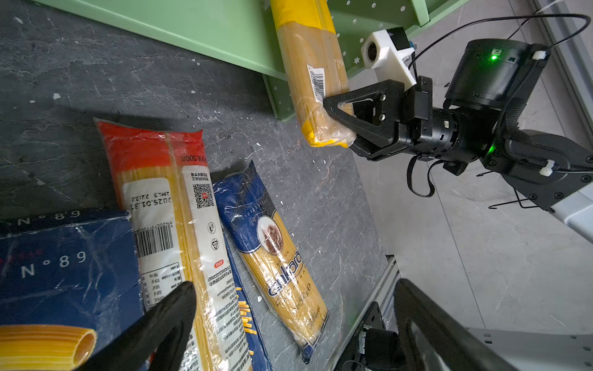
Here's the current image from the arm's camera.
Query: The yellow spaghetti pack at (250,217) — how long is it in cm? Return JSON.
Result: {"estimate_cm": 26.0}
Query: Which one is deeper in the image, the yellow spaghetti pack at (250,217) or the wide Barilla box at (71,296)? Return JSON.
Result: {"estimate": "yellow spaghetti pack"}
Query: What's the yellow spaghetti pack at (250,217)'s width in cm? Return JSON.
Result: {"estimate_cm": 7.8}
